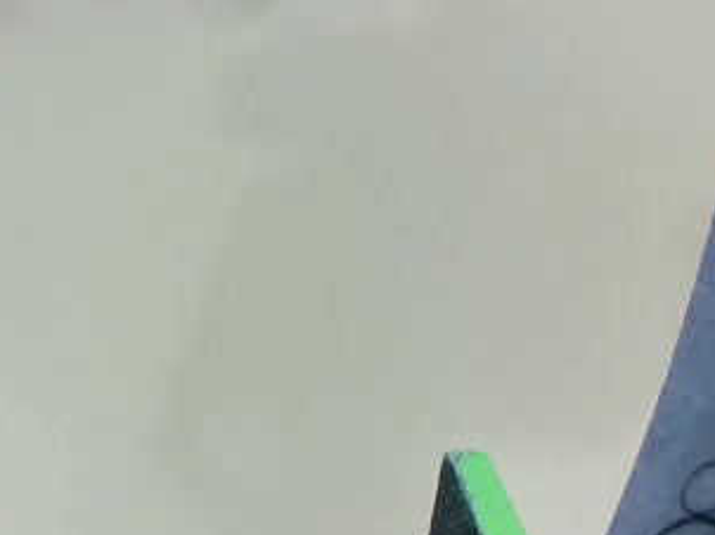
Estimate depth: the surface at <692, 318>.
140.5 cm
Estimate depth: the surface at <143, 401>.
33.8 cm
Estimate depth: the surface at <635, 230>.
38.0 cm
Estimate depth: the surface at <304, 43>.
33.2 cm
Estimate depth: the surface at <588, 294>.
37.8 cm
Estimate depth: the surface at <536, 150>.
36.2 cm
